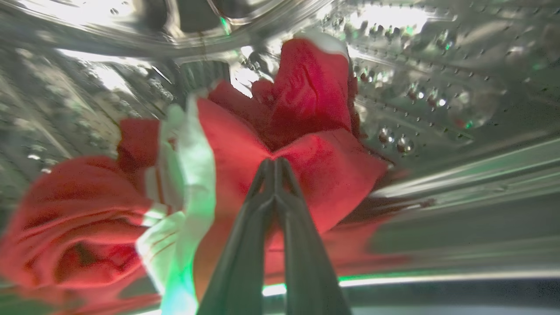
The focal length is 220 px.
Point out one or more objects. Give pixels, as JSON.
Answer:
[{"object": "bright red garment", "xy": [332, 174]}]

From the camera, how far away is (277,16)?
0.964ft

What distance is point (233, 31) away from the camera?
0.307 meters

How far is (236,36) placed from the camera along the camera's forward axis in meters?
0.309

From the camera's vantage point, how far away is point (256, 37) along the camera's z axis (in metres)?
0.309
